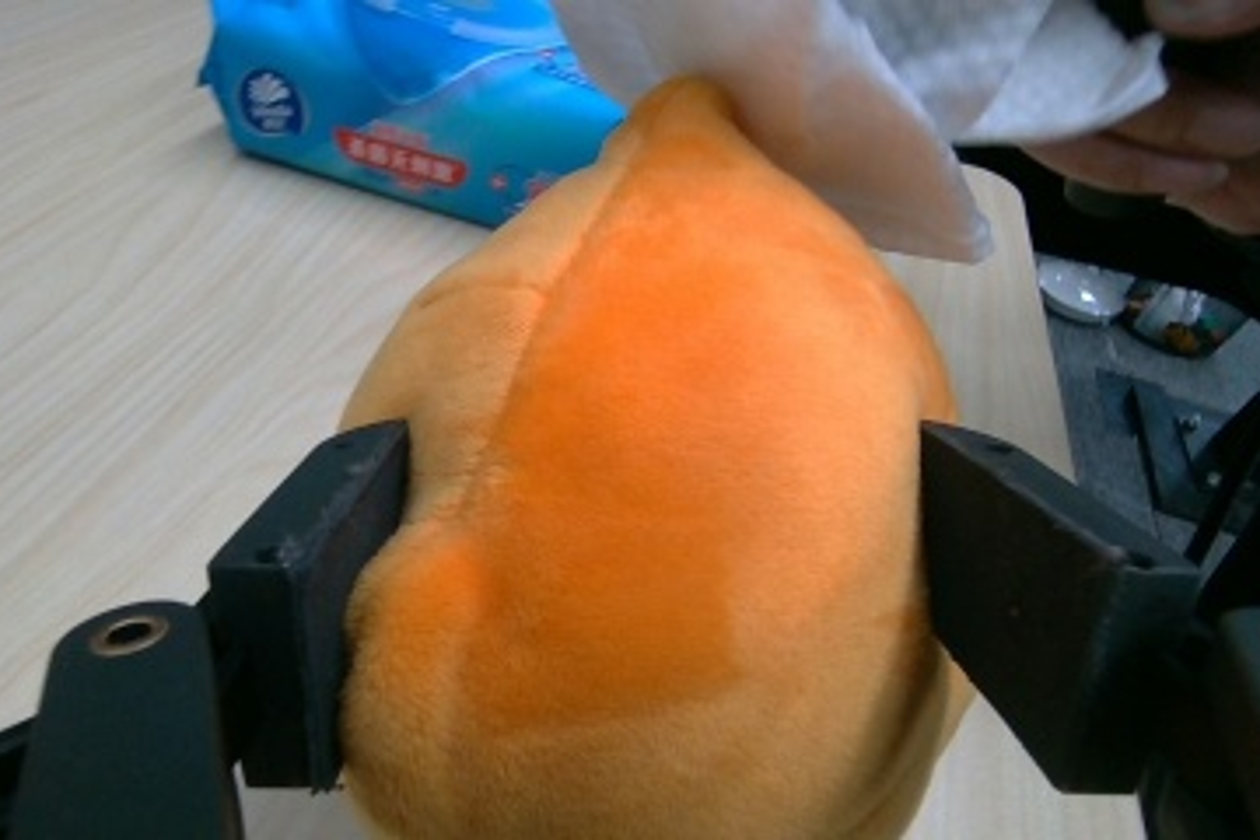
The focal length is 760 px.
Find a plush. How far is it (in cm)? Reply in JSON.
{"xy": [656, 666], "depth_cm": 6.8}
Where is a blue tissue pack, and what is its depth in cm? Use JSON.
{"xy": [418, 96], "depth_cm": 29.5}
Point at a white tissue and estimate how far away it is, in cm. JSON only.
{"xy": [866, 82], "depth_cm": 10.6}
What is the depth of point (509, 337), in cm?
8.3
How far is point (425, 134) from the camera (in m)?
0.302
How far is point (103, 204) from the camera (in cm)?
30.9
